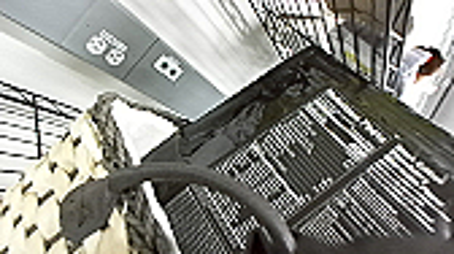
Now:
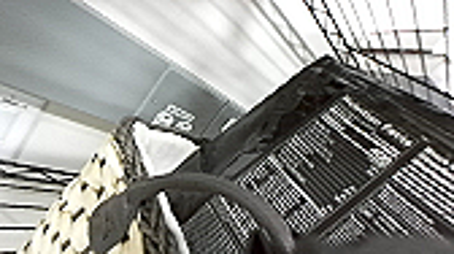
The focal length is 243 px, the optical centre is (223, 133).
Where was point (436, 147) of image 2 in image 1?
[406, 144]
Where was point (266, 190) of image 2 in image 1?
[247, 177]
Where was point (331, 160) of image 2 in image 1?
[311, 152]
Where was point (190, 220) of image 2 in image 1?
[169, 204]
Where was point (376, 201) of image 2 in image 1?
[350, 192]
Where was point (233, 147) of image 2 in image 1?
[216, 132]
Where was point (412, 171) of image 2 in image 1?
[383, 166]
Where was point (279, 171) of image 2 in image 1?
[261, 159]
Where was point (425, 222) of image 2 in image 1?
[390, 213]
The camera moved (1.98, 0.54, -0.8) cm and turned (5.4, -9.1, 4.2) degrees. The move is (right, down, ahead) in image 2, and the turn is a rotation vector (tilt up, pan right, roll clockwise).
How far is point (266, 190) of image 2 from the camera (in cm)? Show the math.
Same point in image 1: (247, 177)
Lens distortion: small
Without the rotation = (247, 177) rotated by (-5.4, 9.1, -4.2) degrees = (292, 199)
Disparity in x = 292 − 266 = 26 px
Pixels from centre = 292 − 223 = 69 px
Depth = (focal length × move right − pixels from centre × move ahead) ÷ disparity = (243 × 1.98 − 69 × (-0.8)) ÷ 26 = (481.14 − (-55.2)) ÷ 26 = 536.34 ÷ 26 = 20.6 cm
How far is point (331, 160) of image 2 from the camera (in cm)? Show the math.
Same point in image 1: (311, 152)
Lens distortion: small
Without the rotation = (311, 152) rotated by (-5.4, 9.1, -4.2) degrees = (361, 169)
Disparity in x = 361 − 331 = 30 px
Pixels from centre = 361 − 223 = 138 px
Depth = (focal length × move right − pixels from centre × move ahead) ÷ disparity = (243 × 1.98 − 138 × (-0.8)) ÷ 30 = (481.14 − (-110.4)) ÷ 30 = 591.54 ÷ 30 = 19.7 cm
